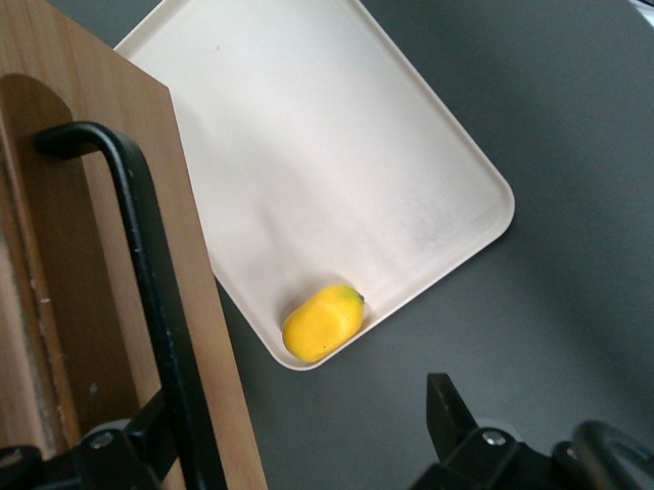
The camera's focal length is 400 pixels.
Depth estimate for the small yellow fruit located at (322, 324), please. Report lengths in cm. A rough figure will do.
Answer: 34 centimetres
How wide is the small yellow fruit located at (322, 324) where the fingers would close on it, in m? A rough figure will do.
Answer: 0.05 metres
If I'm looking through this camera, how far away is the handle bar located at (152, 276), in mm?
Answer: 115 millimetres
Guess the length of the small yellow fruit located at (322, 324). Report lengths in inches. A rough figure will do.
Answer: 3 inches
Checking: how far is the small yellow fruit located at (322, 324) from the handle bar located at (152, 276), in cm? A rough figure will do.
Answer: 23 centimetres
